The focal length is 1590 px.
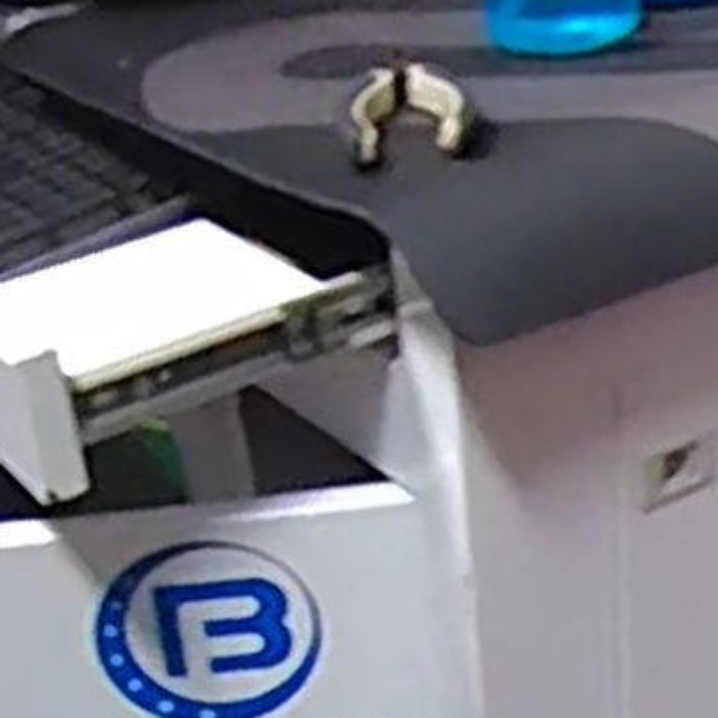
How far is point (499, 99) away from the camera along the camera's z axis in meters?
0.687

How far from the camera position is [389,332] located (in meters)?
0.665

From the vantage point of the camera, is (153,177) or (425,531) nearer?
(425,531)

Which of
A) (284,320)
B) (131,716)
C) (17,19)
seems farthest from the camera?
(17,19)

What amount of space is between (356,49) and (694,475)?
0.280 m

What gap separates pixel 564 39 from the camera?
0.818 metres

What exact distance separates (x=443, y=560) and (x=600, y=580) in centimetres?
8.0

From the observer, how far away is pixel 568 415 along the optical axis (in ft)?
2.233

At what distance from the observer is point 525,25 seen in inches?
32.41

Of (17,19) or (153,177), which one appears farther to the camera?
(17,19)

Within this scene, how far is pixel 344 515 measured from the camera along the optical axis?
689 mm

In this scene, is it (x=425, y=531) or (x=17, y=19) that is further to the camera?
(x=17, y=19)

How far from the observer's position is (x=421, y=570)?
2.285 feet

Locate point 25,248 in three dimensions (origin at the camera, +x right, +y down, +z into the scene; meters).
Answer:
(-0.151, -0.050, 0.724)

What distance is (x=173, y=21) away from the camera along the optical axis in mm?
836

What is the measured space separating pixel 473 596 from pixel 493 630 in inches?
1.61

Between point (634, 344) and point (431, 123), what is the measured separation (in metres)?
0.127

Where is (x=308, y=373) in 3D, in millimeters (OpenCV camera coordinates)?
(-21, 6, 653)

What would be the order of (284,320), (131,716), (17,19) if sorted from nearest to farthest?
(284,320), (131,716), (17,19)

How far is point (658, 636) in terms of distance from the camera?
0.739 metres

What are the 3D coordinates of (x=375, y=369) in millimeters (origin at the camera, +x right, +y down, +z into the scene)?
(7, 4, 671)

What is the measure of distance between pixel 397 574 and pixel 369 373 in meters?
0.094

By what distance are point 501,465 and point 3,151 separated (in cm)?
30.8
